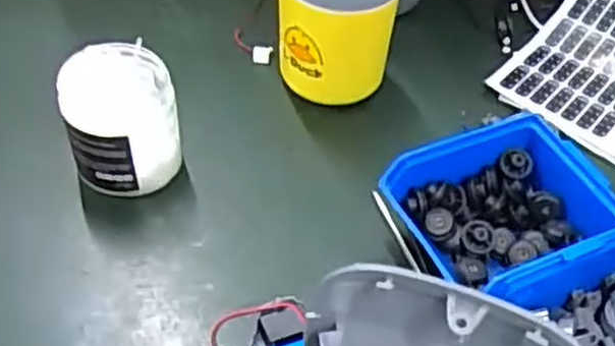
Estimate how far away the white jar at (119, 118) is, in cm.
53.7
